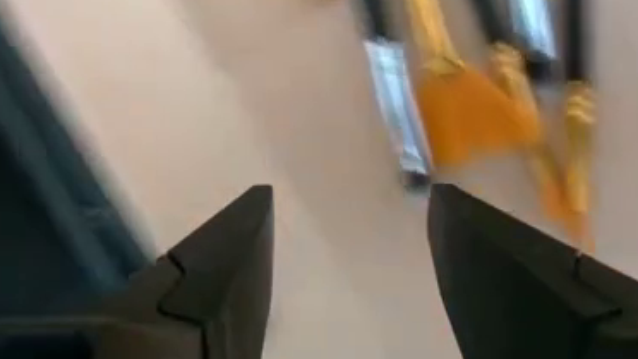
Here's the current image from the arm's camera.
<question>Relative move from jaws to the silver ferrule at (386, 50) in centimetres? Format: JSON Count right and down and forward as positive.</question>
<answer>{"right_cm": 1.1, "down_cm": -2.4, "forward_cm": 3.0}</answer>
